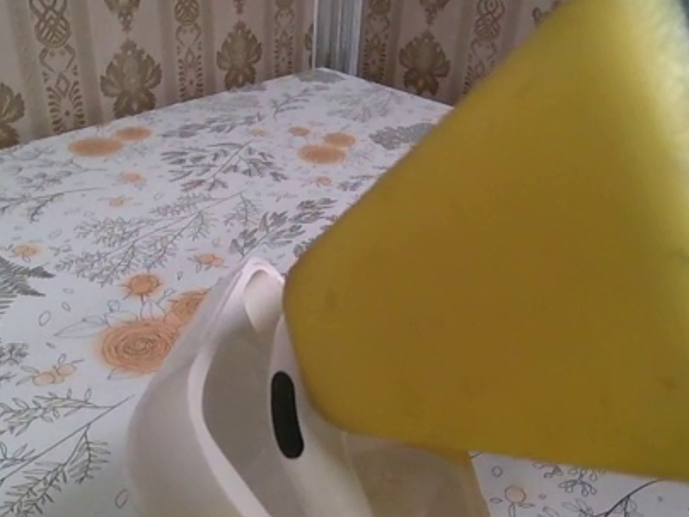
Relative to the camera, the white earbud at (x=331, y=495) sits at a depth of 0.062 metres.
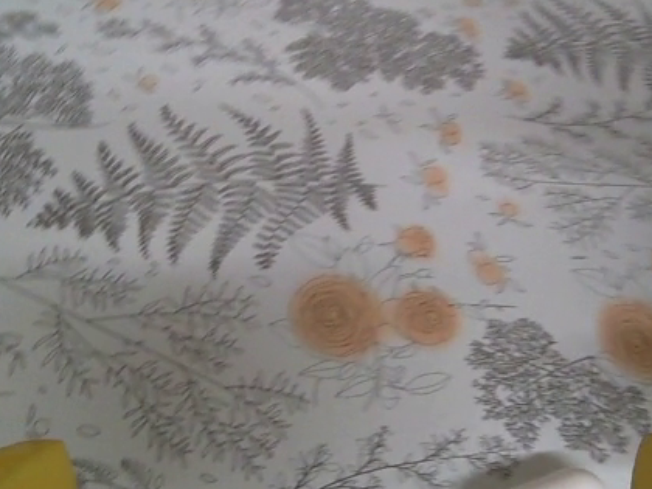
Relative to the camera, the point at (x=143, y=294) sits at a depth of 0.256 metres.
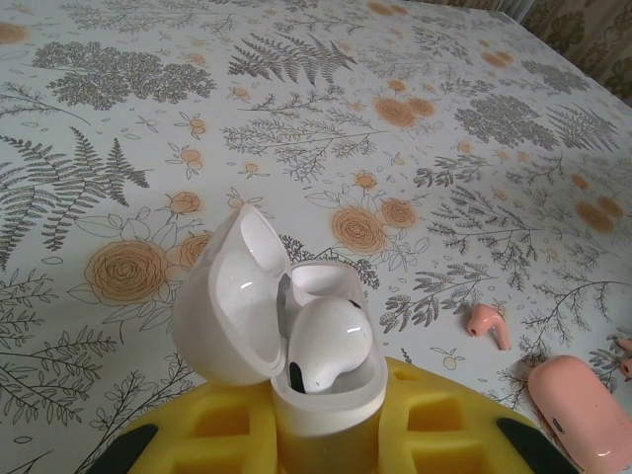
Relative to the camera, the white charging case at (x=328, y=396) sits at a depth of 0.065 metres.
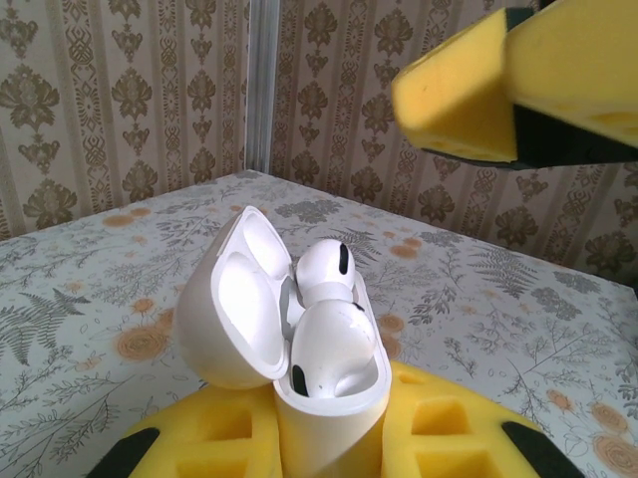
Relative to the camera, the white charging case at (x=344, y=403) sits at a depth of 0.062 metres.
